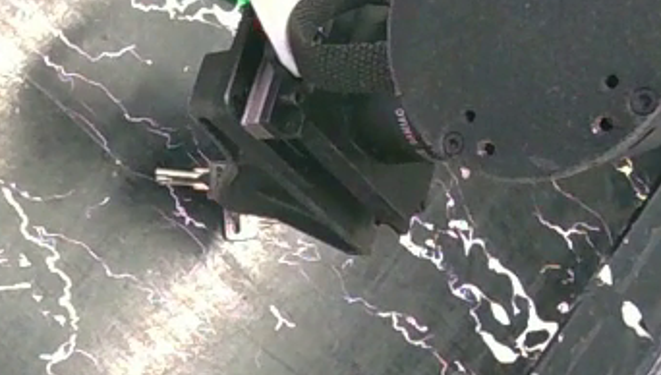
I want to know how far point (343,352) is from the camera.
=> The depth is 41.1 cm.
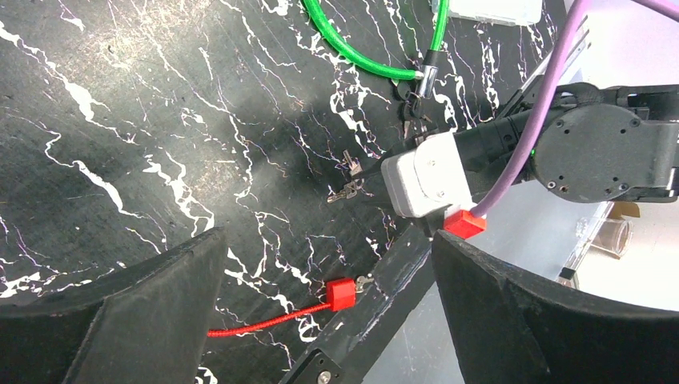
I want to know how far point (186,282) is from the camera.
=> The depth is 11.0 cm.
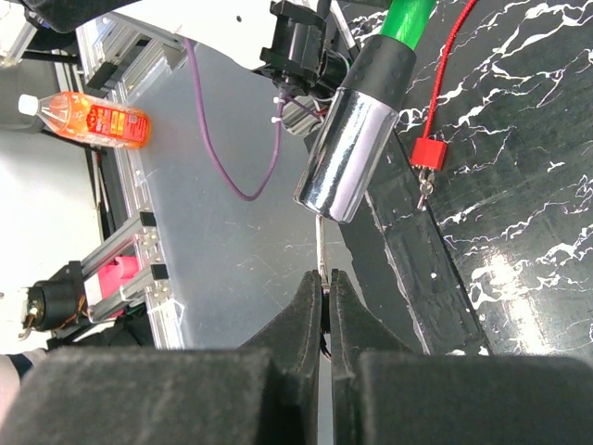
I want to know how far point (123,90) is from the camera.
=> The depth is 90.4 cm.
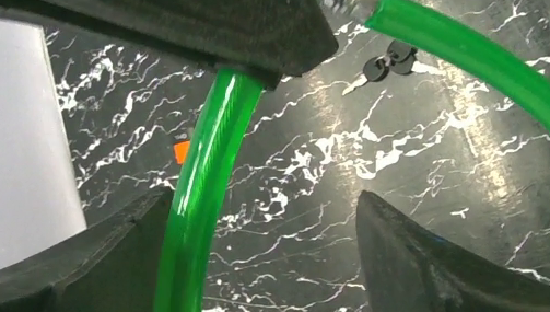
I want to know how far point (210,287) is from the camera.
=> The depth is 59.3 cm.
